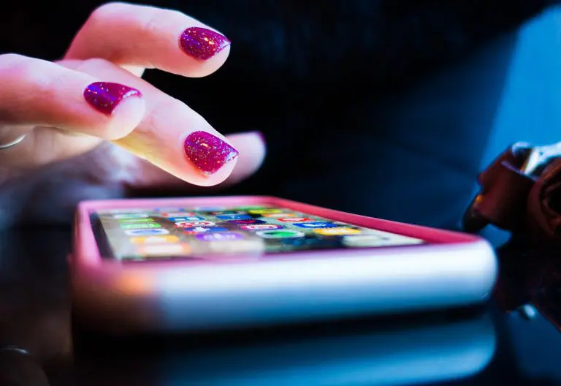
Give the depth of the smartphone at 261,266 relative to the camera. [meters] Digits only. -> 0.119
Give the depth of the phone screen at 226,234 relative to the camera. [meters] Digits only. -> 0.153
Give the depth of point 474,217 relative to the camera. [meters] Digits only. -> 0.211
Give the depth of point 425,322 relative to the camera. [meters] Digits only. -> 0.129
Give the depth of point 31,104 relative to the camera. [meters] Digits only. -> 0.167
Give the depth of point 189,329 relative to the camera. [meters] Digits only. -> 0.117
